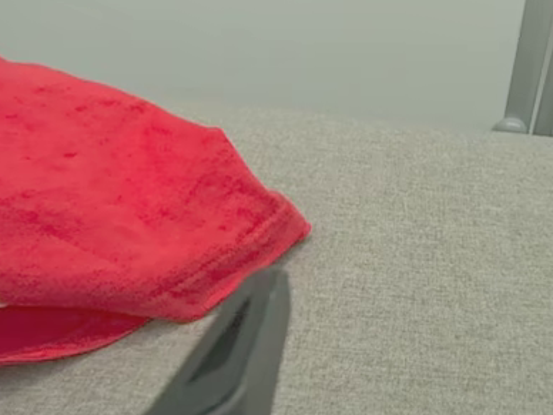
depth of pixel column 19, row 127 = 27.0 cm
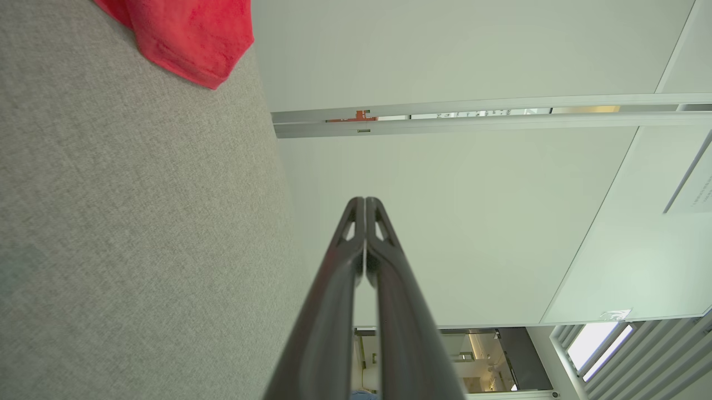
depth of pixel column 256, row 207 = 31.7 cm
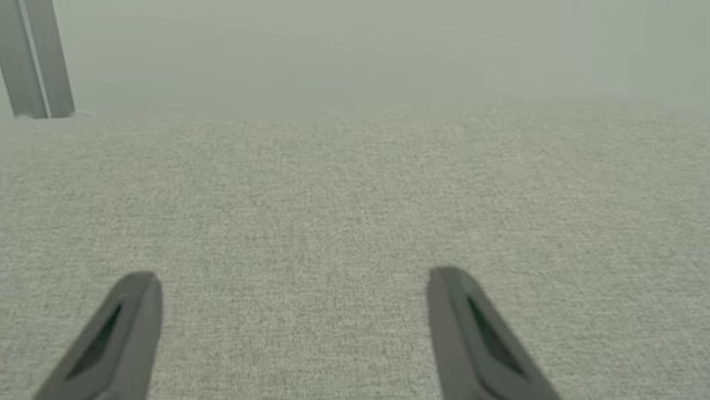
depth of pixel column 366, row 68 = 82.7 cm
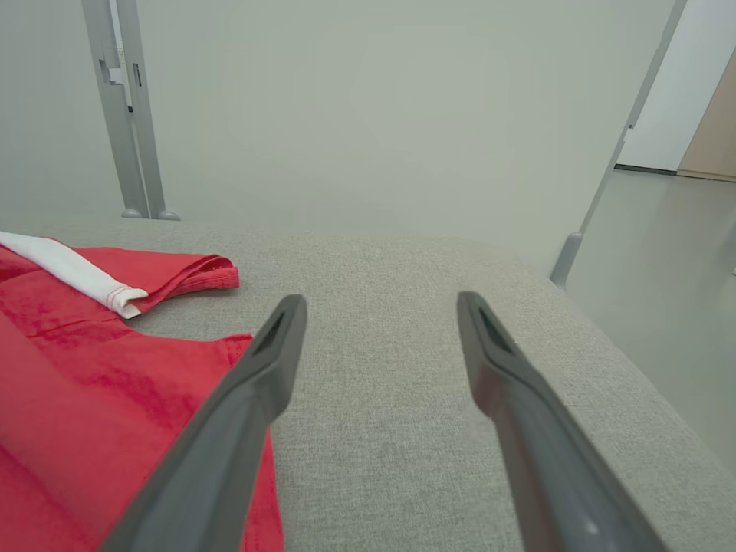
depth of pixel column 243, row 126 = 70.3 cm
